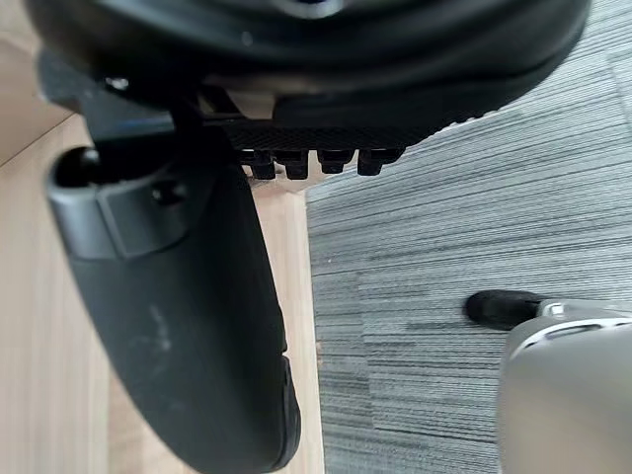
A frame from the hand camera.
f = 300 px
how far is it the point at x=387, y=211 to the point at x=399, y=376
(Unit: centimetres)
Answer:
33.5 cm
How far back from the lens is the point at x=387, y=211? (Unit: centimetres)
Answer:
64.1 cm
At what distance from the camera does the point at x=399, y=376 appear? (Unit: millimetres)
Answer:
587 mm
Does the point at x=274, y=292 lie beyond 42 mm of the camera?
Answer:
Yes
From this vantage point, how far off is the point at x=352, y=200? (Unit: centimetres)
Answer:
68.3 cm
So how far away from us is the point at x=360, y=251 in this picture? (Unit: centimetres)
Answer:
65.7 cm
